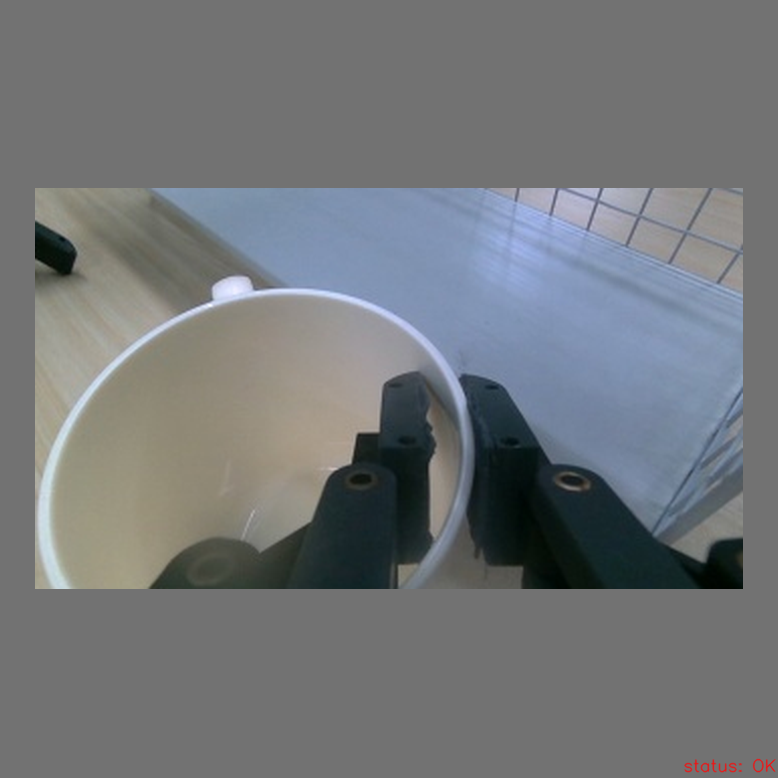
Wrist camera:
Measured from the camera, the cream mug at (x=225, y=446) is 0.16 metres away.
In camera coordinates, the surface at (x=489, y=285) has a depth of 0.23 metres.
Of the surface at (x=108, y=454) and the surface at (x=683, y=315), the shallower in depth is the surface at (x=108, y=454).
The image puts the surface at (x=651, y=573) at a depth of 0.05 metres.
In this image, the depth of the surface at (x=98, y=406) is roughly 0.10 metres.
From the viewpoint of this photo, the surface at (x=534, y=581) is 0.07 metres away.
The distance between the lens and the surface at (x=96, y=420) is 0.10 metres.
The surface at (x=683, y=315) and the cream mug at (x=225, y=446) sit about 0.22 metres from each other.
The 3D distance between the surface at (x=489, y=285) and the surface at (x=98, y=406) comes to 0.19 metres.
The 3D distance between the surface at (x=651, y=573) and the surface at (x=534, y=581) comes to 0.03 metres.
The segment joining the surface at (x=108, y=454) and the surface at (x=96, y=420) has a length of 0.01 metres.
